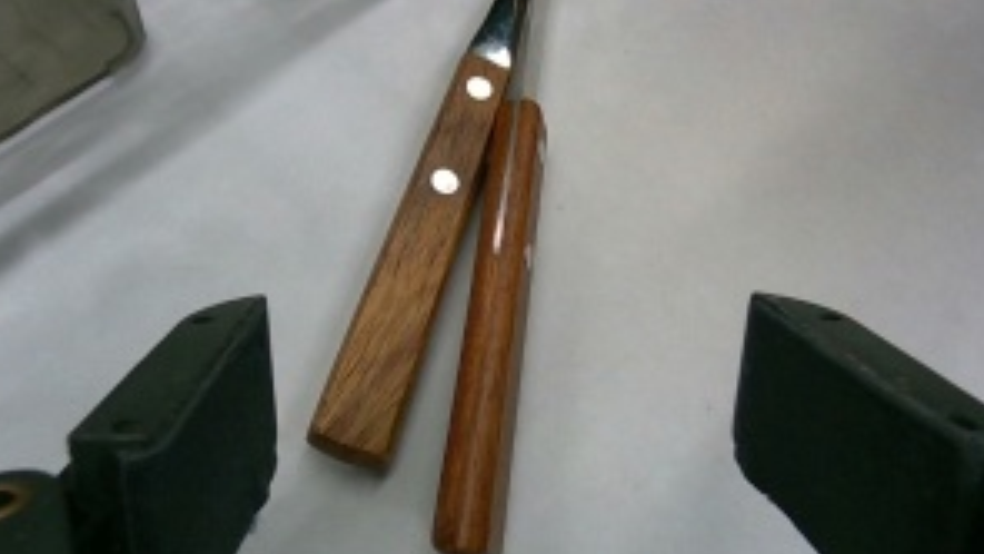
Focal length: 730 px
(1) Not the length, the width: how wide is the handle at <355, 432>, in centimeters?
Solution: 1.5 cm.
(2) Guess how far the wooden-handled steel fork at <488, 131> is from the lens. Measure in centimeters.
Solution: 16.4 cm.
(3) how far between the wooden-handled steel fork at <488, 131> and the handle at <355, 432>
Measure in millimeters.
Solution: 74 mm.
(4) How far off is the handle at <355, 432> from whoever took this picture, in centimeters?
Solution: 13.4 cm.
